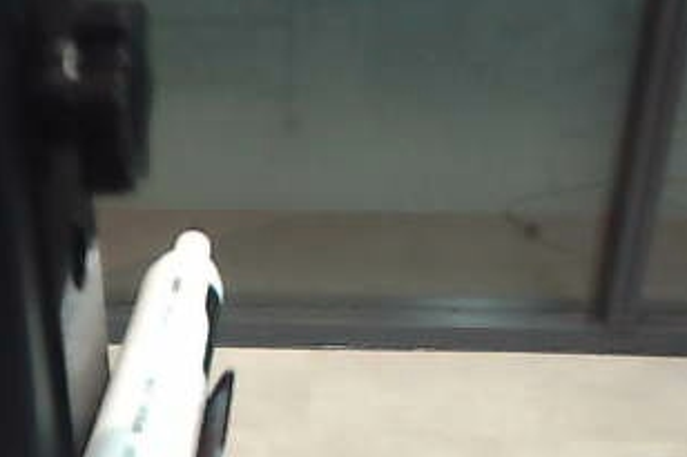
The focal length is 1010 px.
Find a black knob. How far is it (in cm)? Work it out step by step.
Position in the image: (97, 63)
Edges: (98, 1), (98, 192)
Apparent size = 192 − 1 = 191 px
Physical size ≈ 2.1 cm
Distance = focal length × physical size ÷ apparent size = 1010 × 2.1 ÷ 191 = 11.1 cm
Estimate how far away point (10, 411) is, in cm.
11.8
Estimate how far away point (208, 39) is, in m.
1.64
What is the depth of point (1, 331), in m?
0.11
